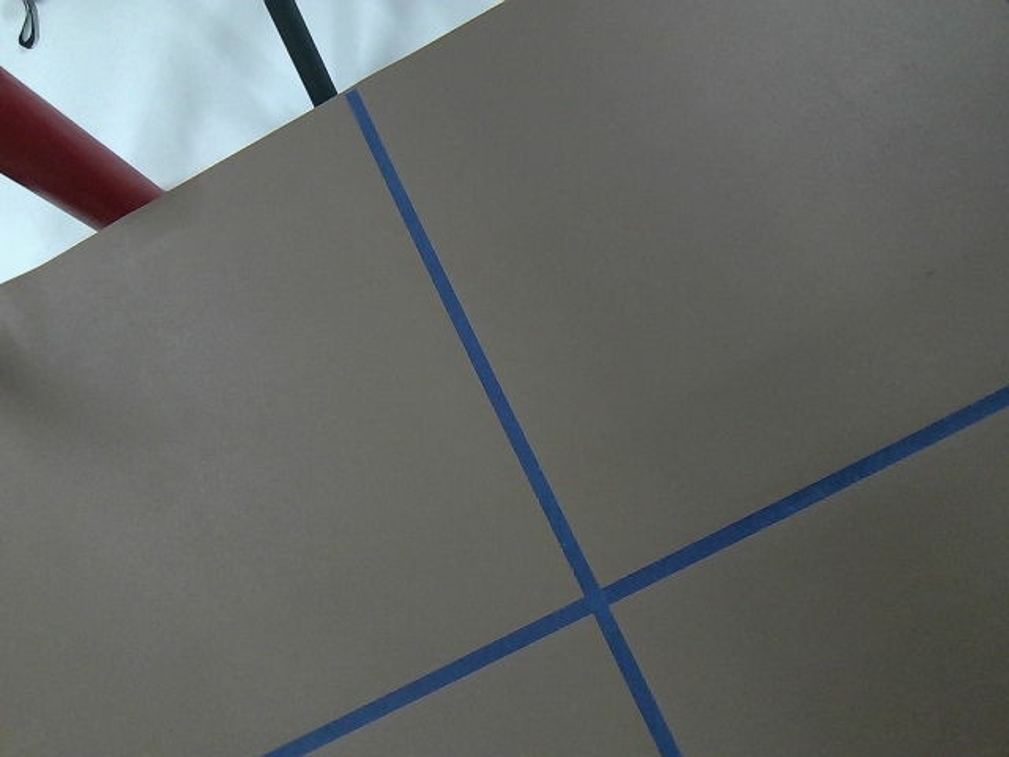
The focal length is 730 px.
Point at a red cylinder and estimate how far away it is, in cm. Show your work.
Position in the image: (51, 156)
Edge pixels: (34, 191), (81, 130)
Span in the image = sqrt((81 - 34)**2 + (191 - 130)**2) = 77 px
True span ~ 5.8 cm
Depth = focal length * true span / span in the image = 730 * 5.8 / 77 = 55.0 cm
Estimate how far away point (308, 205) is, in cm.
51.7
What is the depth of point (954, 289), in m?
0.418
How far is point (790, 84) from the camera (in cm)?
46.7
